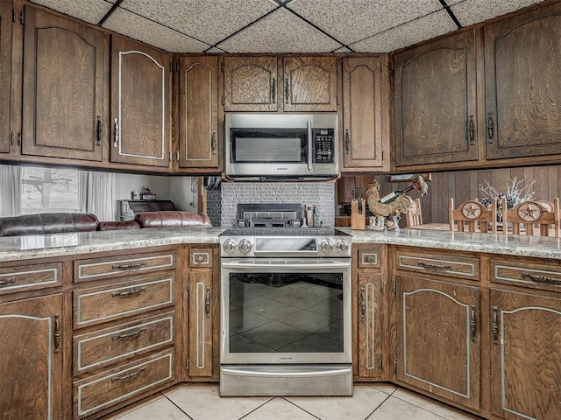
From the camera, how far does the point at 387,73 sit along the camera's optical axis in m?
2.32

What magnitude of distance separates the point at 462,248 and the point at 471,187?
13.2 feet

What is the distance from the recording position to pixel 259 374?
1.78 meters

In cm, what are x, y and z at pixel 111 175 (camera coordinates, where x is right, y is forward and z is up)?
(-414, 785, 85)

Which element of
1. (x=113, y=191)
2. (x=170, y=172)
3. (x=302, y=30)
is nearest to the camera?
(x=302, y=30)

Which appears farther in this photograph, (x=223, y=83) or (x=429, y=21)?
(x=223, y=83)

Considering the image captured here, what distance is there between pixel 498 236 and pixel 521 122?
66 cm

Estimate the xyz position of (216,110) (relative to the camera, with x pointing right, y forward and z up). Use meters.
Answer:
(-0.46, 2.31, 0.72)

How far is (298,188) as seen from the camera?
272cm

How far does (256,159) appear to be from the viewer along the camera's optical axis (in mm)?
2238

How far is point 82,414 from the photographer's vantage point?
4.91 feet

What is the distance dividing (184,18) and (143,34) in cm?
37

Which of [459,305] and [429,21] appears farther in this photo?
[429,21]

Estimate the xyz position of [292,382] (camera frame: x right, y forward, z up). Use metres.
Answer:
(0.07, 1.77, -0.96)

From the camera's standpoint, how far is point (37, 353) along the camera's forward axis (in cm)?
136

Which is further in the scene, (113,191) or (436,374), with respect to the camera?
(113,191)

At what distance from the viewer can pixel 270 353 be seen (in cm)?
180

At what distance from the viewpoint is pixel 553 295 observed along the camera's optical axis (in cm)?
133

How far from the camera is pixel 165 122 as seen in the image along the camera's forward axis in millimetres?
2309

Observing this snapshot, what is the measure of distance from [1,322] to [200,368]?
998mm

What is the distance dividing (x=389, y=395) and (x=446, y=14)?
7.22 feet

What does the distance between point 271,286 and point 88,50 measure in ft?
5.95

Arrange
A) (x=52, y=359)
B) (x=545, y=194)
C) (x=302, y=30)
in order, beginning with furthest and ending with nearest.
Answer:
1. (x=545, y=194)
2. (x=302, y=30)
3. (x=52, y=359)
